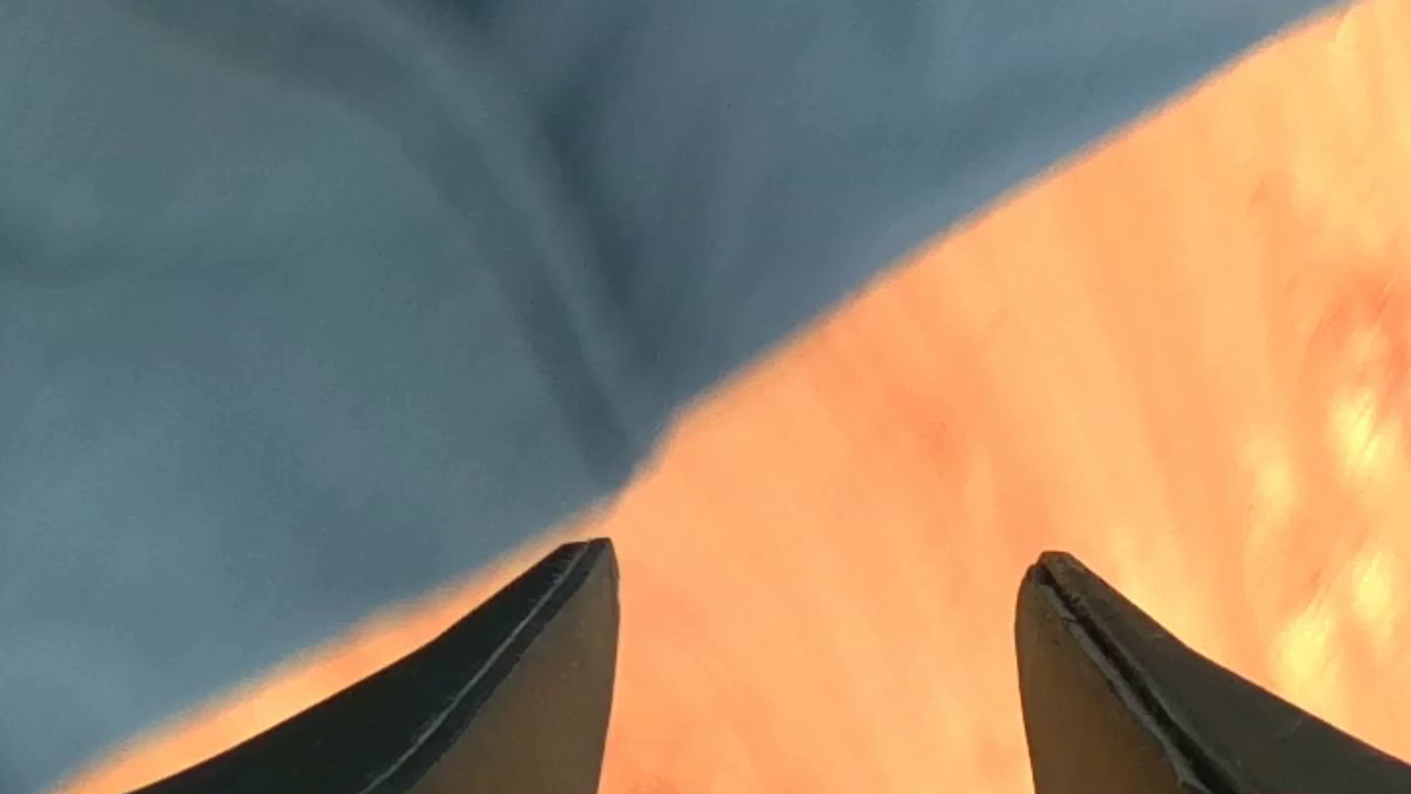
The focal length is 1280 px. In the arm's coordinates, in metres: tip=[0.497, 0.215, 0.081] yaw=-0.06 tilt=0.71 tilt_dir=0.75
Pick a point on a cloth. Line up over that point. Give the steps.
Cloth: pixel (261, 97)
Going straight down, the gripper lands at: (628, 415)
Error right in the picture ≈ -0.045 m
Error up in the picture ≈ 0.051 m
Picture right, in the arm's axes = (cos(yaw), sin(yaw)) = (cos(-0.06), sin(-0.06)) = (0.998, -0.060)
Picture up, in the arm's axes = (-sin(yaw), cos(yaw)) = (0.060, 0.998)
Move = error right × picture right + error up × picture up = -0.045 × (0.998, -0.060) + 0.051 × (0.060, 0.998) = (-0.042, 0.054) m
Goal = tip + move = (0.497, 0.215) + (-0.042, 0.054) = (0.455, 0.269) m
Length of the move = √((-0.042)² + 0.054²) = 0.068 m
Lined up to begin with (within 0.02 m)? 0.068 ≥ 0.02, so no
